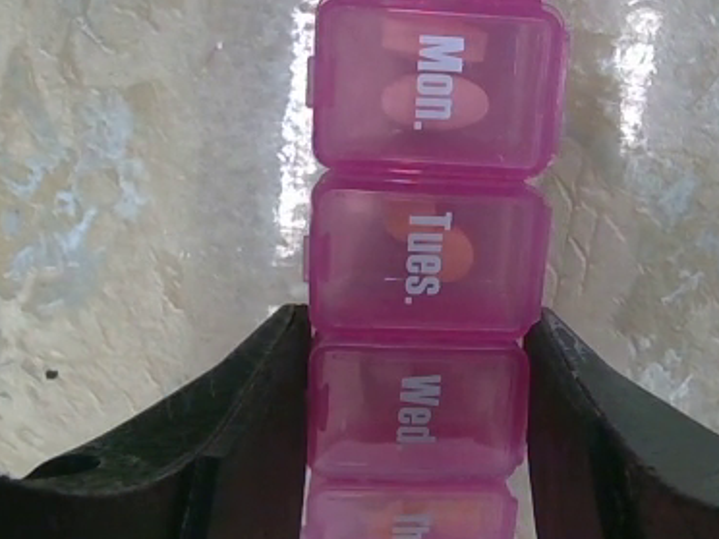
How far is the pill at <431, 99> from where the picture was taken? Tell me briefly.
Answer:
The pill at <431, 99> has a depth from the camera of 119 mm.
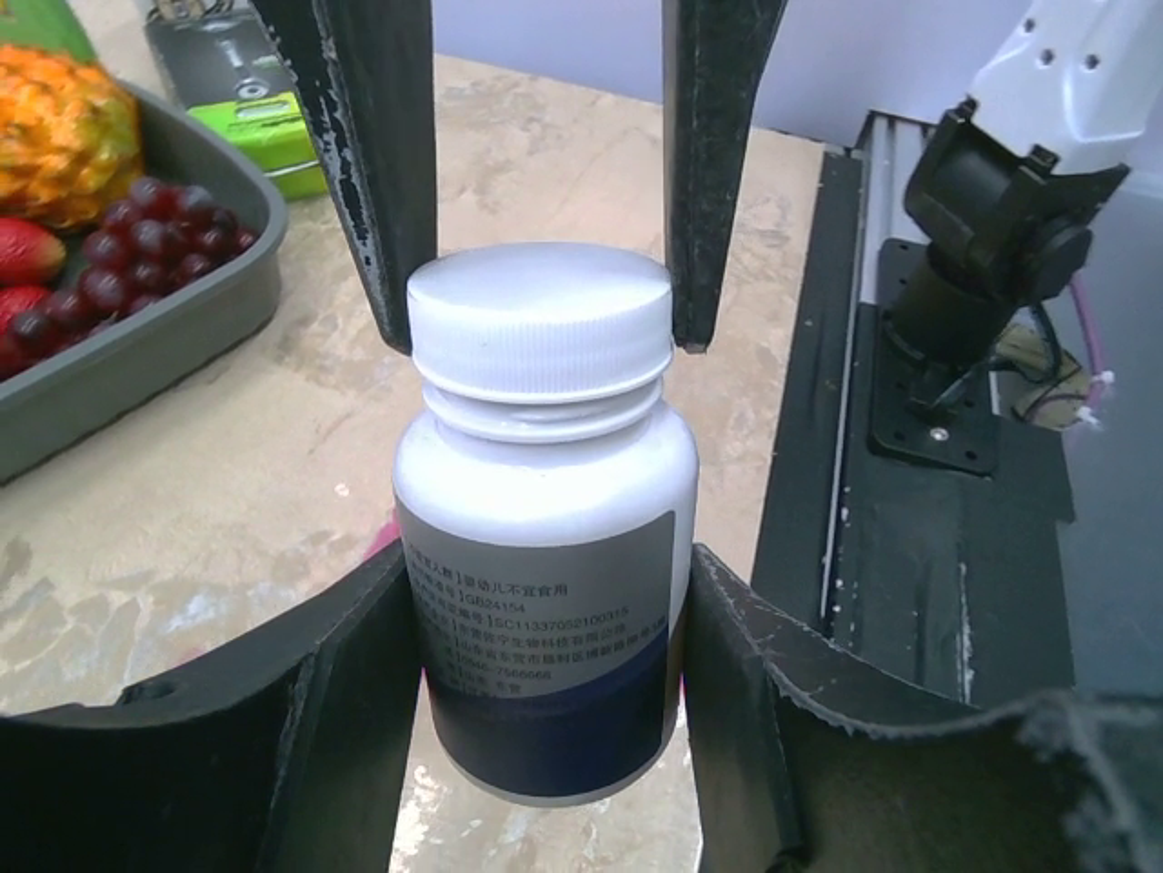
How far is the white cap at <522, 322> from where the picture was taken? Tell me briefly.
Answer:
The white cap at <522, 322> has a depth from the camera of 89 mm.
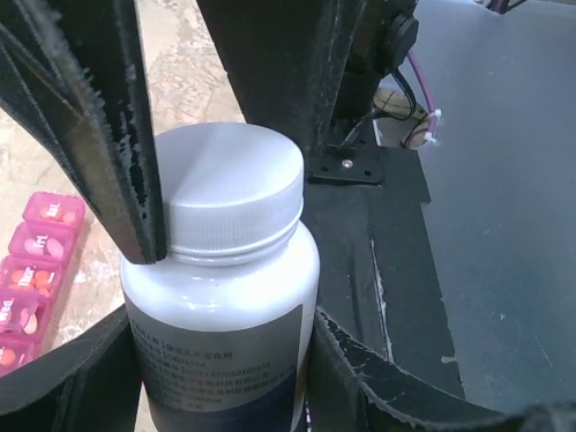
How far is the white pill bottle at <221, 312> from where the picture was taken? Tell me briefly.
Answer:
The white pill bottle at <221, 312> has a depth from the camera of 92 mm.
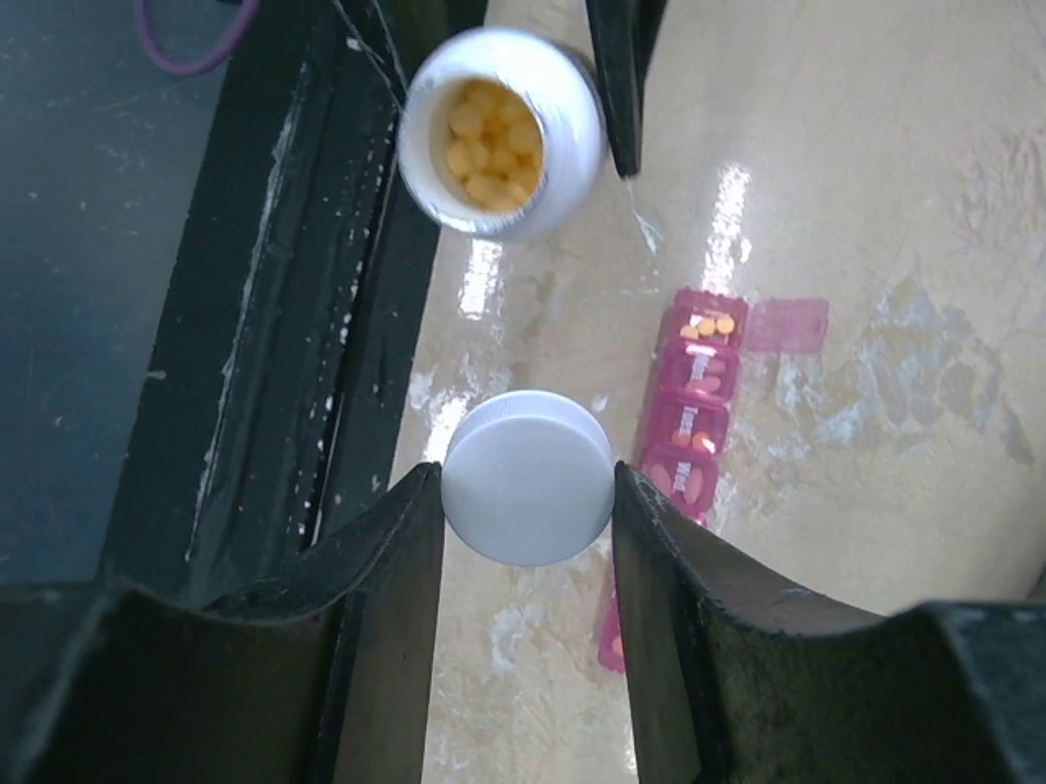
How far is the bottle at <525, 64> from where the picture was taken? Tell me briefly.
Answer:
The bottle at <525, 64> has a depth from the camera of 145 mm.
